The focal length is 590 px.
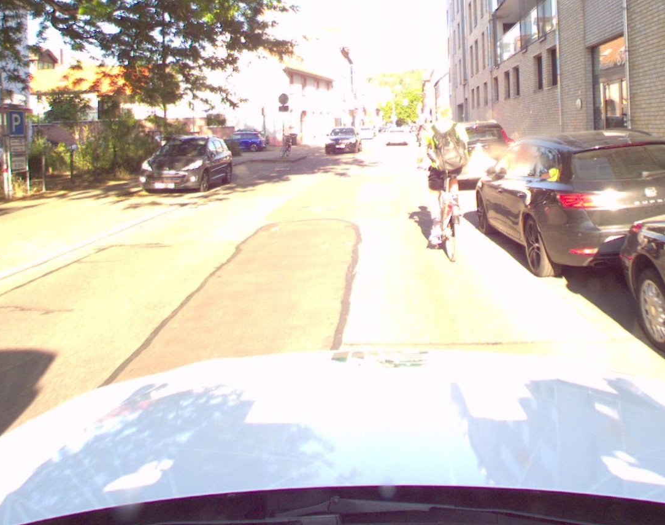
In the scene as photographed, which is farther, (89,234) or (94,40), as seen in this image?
(94,40)

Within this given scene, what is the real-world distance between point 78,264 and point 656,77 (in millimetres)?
10208

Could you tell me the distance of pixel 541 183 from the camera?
5.95 metres

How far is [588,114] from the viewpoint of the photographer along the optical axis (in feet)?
49.0

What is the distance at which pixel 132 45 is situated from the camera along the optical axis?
19.0 m

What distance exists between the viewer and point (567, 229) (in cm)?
545

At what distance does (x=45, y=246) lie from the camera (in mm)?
9124

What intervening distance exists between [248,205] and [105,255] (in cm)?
488

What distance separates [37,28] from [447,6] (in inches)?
1726

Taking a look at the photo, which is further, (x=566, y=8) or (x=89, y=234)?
(x=566, y=8)

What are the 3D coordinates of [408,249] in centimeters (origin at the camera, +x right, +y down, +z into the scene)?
(96, -18, 751)

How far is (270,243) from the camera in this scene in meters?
8.19

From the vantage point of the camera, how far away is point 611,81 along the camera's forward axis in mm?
13140

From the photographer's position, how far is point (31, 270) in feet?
25.4

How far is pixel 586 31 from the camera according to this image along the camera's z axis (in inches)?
563

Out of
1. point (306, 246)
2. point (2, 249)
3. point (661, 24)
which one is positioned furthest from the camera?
point (661, 24)

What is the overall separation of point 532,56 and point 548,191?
1672cm

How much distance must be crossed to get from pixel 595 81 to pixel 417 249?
398 inches

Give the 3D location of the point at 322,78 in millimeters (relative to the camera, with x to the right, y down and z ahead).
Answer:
(-1029, -18766, 59588)

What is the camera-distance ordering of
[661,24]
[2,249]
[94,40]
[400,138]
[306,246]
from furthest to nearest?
[400,138] → [94,40] → [661,24] → [2,249] → [306,246]

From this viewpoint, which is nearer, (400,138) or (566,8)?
(566,8)

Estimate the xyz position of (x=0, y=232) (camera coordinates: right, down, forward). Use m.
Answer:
(-5.32, -0.56, 10.12)

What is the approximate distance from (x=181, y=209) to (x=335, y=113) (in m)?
55.8
